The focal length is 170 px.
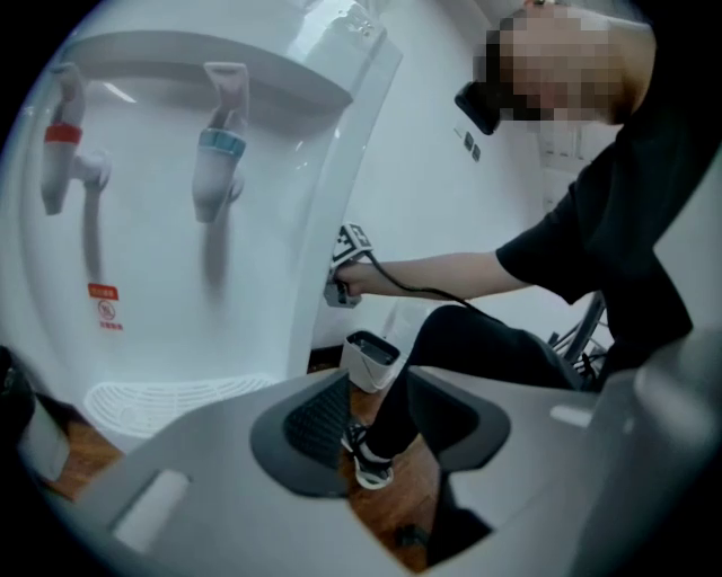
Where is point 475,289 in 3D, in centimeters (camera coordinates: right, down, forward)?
(18.0, 0.8, 26.2)

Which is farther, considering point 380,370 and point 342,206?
point 380,370

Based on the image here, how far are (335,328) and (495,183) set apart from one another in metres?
1.505

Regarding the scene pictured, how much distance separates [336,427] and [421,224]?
795mm

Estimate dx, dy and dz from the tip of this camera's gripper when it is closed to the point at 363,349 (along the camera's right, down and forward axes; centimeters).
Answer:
(-3.3, 25.0, 64.4)

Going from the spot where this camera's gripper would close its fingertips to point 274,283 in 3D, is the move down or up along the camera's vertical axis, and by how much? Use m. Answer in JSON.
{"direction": "up", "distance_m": 0.054}

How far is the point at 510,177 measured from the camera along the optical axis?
1.133 m

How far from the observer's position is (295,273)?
133 millimetres

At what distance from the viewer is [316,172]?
0.351ft

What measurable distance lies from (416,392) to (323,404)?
0.058 m

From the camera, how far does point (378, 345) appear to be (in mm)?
788

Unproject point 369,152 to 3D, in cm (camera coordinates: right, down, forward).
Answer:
(0.0, -44.2, 48.6)

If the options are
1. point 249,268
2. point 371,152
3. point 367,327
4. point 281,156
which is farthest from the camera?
point 367,327

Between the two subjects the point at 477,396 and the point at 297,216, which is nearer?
the point at 477,396

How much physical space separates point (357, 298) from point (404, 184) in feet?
1.736

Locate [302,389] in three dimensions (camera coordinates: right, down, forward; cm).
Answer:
(-3.4, 5.4, 7.6)

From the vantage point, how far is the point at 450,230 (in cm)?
88.6

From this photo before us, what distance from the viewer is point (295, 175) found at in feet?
0.355

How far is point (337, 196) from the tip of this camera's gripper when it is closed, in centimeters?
12.5

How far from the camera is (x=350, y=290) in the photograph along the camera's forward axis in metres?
0.324

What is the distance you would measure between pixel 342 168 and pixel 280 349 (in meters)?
0.177

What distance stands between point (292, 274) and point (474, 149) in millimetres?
1209

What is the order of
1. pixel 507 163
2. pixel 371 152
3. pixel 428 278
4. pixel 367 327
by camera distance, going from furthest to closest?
pixel 507 163 > pixel 367 327 > pixel 371 152 > pixel 428 278

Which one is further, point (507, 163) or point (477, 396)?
point (507, 163)

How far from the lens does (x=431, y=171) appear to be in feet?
2.147

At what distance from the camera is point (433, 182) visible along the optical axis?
0.685 meters

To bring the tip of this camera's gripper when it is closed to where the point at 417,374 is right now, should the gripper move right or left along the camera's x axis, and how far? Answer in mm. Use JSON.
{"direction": "right", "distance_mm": 22}
